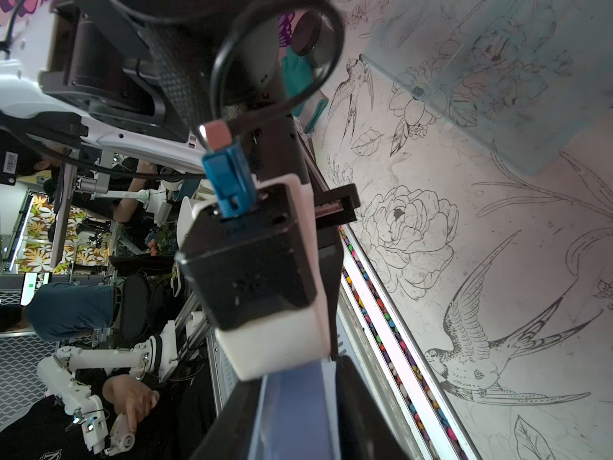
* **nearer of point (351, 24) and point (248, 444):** Point (248, 444)
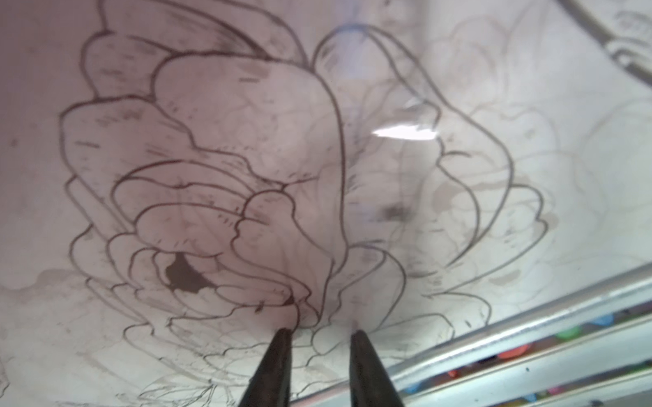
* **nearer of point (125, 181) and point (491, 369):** Point (125, 181)
